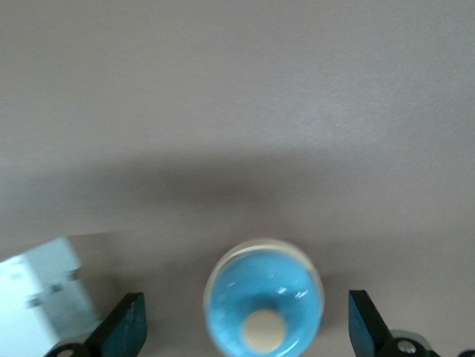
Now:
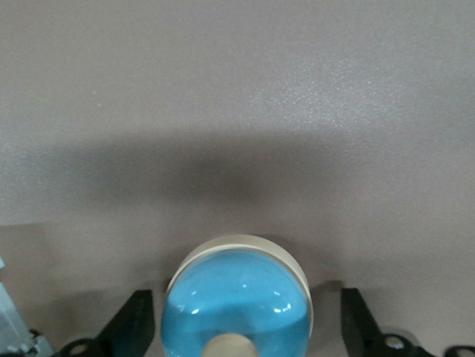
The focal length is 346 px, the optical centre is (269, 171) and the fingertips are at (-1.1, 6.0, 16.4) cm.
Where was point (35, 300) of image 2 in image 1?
[106, 292]
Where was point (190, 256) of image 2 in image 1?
[225, 256]
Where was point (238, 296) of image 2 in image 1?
[266, 284]
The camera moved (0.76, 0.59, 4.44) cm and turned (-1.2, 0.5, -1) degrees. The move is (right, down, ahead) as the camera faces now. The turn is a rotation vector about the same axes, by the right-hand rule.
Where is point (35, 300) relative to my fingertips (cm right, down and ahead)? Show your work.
Same point in image 1: (106, 292)
Lens distortion: small
Without the rotation = (106, 292) rotated by (1.2, -0.5, 1) degrees = (101, 282)
Parallax in x = 101 − 35 = 66 px
Pixels from centre = 101 − 269 = -168 px
Depth = (focal length × move right − pixels from centre × move ahead) / parallax = (346 × 0.76 − (-168) × 4.44) / 66 = (262.96 − (-745.92)) / 66 = 1008.88 / 66 = 15.3 cm
Right of the camera ≈ -10.5 cm
Down from the camera ≈ 5.7 cm
Offset = (right, down, depth) − fingertips = (-10.5, 5.7, 15.3) − (-1.1, 6.0, 16.4) = (-9.4, -0.3, -1.1) cm
Between the fingers? no
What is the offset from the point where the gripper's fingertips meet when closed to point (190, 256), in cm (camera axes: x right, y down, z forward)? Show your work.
Same point in image 1: (225, 256)
Lens distortion: small
Without the rotation = (225, 256) rotated by (1.2, -0.5, 1) degrees = (221, 248)
Parallax in x = 221 − 190 = 31 px
Pixels from centre = 221 − 269 = -48 px
Depth = (focal length × move right − pixels from centre × move ahead) / parallax = (346 × 0.76 − (-48) × 4.44) / 31 = (262.96 − (-213.12)) / 31 = 476.08 / 31 = 15.4 cm
Right of the camera = (x − centre x) × depth / focal length = (190 − 269) × 15.4 / 346 = -3.5 cm
Down from the camera = (y − centre y) × depth / focal length = (256 − 171) × 15.4 / 346 = 3.8 cm
Offset = (right, down, depth) − fingertips = (-3.5, 3.8, 15.4) − (-1.1, 6.0, 16.4) = (-2.4, -2.2, -1.0) cm
Between the fingers? no
